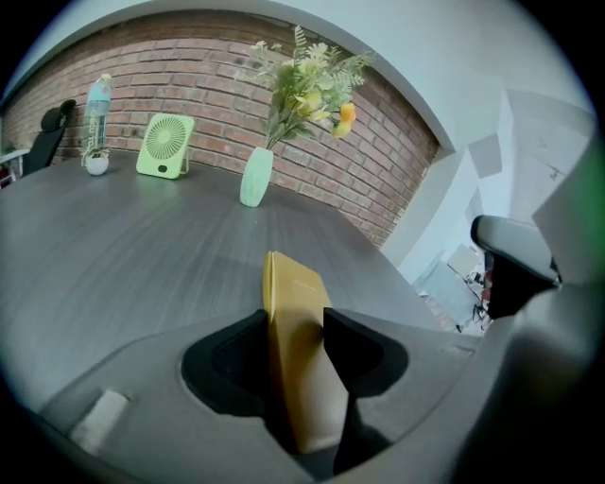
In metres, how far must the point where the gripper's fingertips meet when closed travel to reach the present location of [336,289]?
0.095

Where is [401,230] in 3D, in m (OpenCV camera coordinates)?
(0.660, -0.065, 0.824)

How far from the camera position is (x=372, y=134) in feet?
1.764

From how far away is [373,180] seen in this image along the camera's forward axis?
667mm

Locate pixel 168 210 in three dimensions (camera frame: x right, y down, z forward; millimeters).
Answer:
(-213, -48, 179)

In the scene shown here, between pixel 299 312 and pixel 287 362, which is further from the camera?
pixel 299 312

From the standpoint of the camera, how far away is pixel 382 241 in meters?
0.921

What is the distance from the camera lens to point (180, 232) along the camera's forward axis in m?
0.158

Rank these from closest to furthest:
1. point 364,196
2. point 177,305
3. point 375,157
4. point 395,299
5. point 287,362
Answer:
point 287,362 < point 177,305 < point 395,299 < point 375,157 < point 364,196

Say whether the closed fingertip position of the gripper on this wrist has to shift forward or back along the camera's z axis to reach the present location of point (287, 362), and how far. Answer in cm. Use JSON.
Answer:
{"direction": "back", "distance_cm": 4.0}

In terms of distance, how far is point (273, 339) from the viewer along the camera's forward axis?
79 millimetres

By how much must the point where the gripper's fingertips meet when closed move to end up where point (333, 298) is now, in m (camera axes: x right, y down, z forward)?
(0.035, 0.024, 0.068)

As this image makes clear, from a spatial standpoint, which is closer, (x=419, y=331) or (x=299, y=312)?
(x=299, y=312)

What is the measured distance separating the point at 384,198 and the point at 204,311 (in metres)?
0.901

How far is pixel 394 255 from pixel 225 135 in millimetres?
1113

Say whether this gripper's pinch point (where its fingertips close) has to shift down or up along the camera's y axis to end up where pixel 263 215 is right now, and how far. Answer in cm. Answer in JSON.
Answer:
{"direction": "up", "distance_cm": 10.7}

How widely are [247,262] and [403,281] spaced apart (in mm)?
360

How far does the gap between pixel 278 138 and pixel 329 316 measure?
0.297 metres

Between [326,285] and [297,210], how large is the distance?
27.5cm

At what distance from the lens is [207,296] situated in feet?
0.371

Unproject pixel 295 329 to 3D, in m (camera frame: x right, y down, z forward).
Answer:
(-0.004, 0.064, 0.092)

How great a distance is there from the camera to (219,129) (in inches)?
16.56

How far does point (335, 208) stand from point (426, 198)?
60.7cm

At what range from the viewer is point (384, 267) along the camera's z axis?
1.071 ft

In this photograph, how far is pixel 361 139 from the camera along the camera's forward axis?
545mm

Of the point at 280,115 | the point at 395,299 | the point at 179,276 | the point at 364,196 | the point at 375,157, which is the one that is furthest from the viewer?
the point at 364,196

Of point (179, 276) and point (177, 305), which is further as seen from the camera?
point (179, 276)
